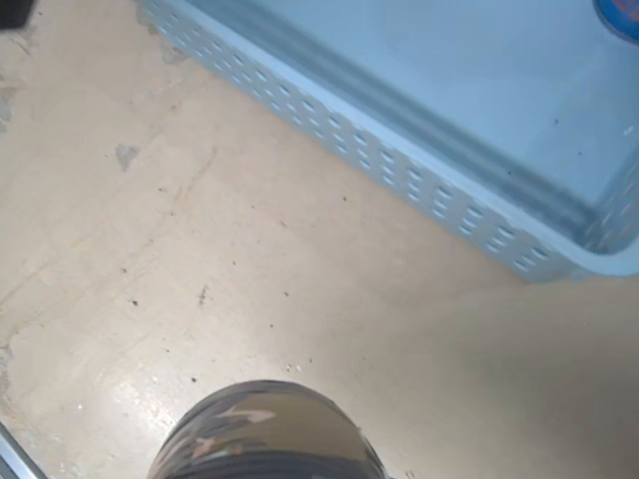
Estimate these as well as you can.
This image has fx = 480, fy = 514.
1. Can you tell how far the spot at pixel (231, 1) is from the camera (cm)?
32.7 centimetres
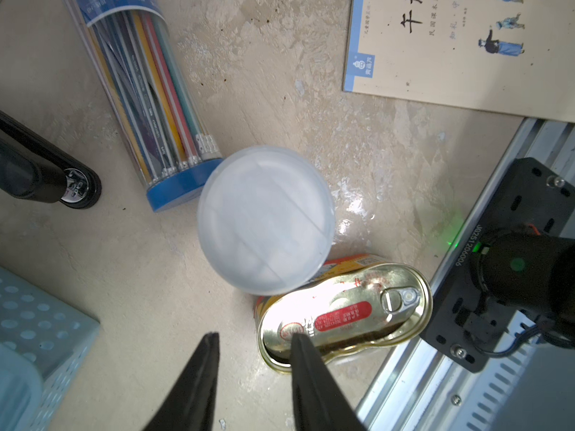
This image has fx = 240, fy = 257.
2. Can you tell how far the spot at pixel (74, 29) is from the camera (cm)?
18.3 centimetres
